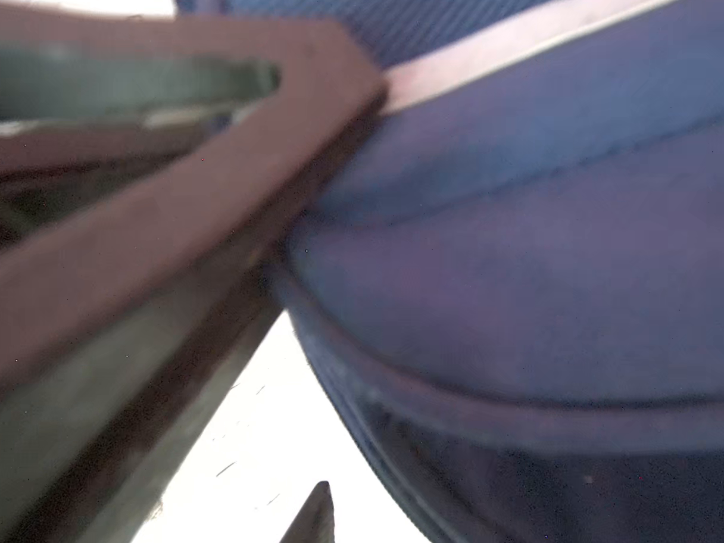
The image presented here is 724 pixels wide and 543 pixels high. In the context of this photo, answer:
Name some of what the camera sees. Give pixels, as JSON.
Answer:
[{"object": "bag", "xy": [653, 236]}]

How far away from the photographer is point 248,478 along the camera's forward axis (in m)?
0.225

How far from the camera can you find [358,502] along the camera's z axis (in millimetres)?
199

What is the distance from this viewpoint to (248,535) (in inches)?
8.76

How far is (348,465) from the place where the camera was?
20.2 centimetres

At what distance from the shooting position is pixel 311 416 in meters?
0.213

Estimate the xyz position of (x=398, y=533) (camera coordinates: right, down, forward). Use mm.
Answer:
(18, 116, 189)

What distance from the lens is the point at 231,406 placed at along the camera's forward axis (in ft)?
0.768

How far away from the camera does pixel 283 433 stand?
0.718 ft

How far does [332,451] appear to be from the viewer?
0.207 metres

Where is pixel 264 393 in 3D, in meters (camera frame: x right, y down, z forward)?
(-0.051, 0.062, 0.227)
